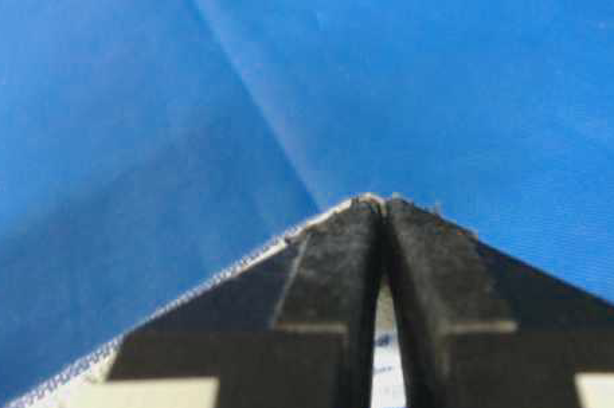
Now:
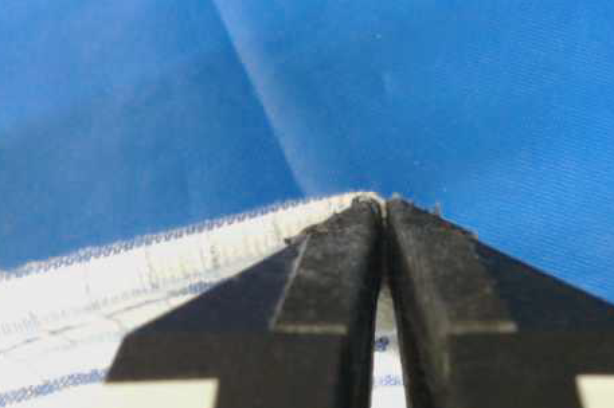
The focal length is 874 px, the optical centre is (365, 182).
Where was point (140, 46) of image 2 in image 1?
[113, 4]
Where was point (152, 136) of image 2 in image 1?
[128, 71]
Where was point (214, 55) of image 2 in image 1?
[172, 5]
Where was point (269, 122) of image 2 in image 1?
[221, 50]
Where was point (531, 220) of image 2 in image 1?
[441, 103]
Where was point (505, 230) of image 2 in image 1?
[421, 112]
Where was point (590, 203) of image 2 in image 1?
[489, 84]
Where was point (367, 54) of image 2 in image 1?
out of view
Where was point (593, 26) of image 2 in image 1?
out of view
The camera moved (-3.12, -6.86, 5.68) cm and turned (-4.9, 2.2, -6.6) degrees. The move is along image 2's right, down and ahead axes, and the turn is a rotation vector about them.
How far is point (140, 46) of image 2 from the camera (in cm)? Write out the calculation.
In image 1: (113, 4)
Lens distortion: small
Without the rotation = (113, 4) rotated by (4.9, -2.2, 6.6) degrees = (97, -109)
Disparity in y = -109 - 46 = -155 px
Pixels from centre = -109 - 182 = -291 px
Depth = (focal length × move down - pixels from centre × move ahead) / disparity = (874 × (-6.86) - (-291) × 5.68) / (-155) = (-5995.64 - (-1652.88)) / (-155) = -4342.76 / (-155) = 28.0 cm
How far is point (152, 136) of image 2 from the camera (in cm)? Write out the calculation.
In image 1: (128, 71)
Lens distortion: small
Without the rotation = (128, 71) rotated by (4.9, -2.2, 6.6) degrees = (107, -37)
Disparity in y = -37 - 136 = -173 px
Pixels from centre = -37 - 182 = -219 px
Depth = (focal length × move down - pixels from centre × move ahead) / disparity = (874 × (-6.86) - (-219) × 5.68) / (-173) = (-5995.64 - (-1243.92)) / (-173) = -4751.72 / (-173) = 27.5 cm
